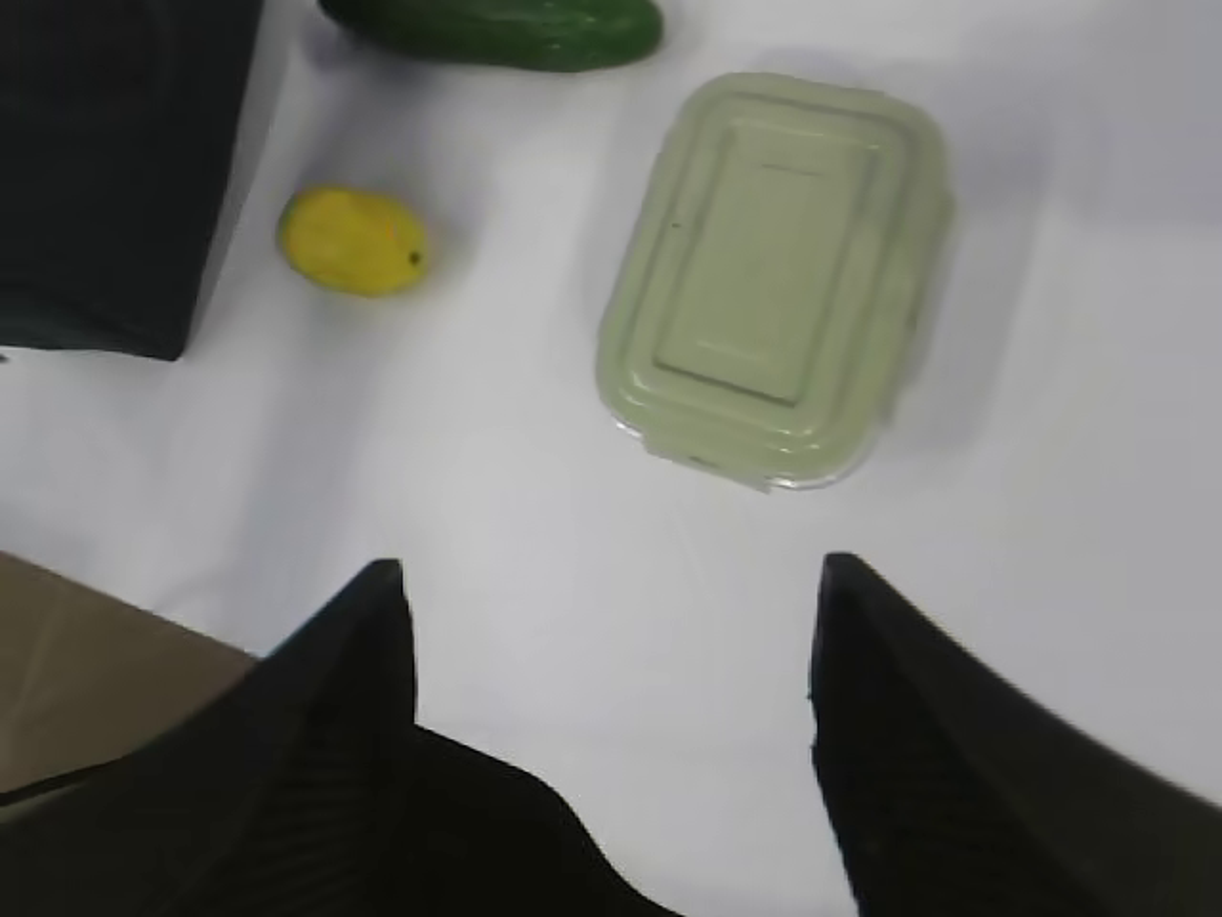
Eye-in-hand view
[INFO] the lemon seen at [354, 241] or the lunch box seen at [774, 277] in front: the lunch box
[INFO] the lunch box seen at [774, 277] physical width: 4.4 in
